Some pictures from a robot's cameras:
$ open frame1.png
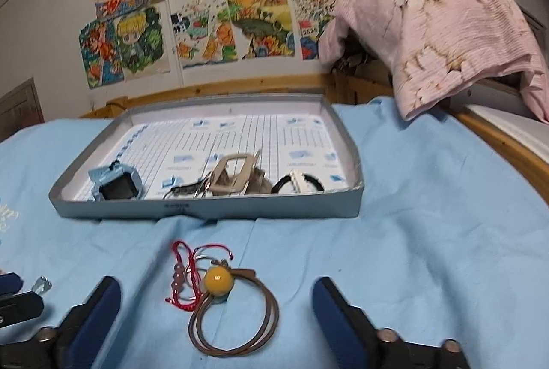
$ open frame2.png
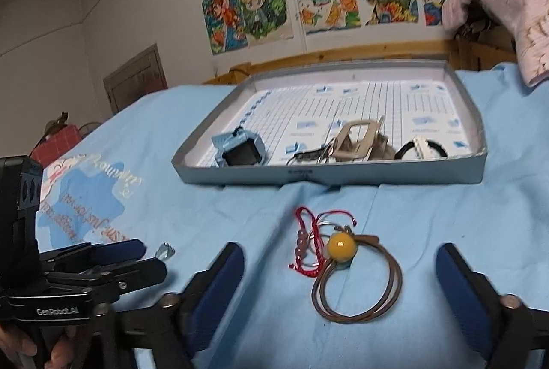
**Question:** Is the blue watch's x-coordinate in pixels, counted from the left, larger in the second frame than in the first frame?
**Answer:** yes

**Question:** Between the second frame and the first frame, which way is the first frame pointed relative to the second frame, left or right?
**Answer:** right

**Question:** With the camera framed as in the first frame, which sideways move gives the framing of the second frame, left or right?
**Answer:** left

